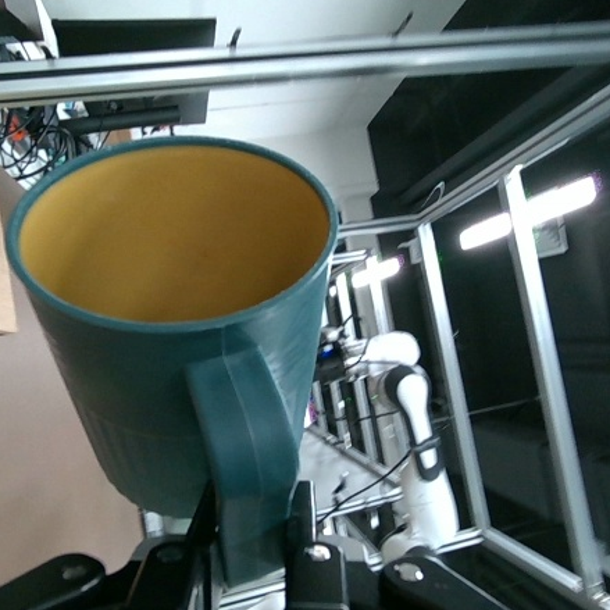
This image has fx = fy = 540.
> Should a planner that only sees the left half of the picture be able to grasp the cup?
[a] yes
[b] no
a
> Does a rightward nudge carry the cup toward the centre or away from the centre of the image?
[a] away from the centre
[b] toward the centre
b
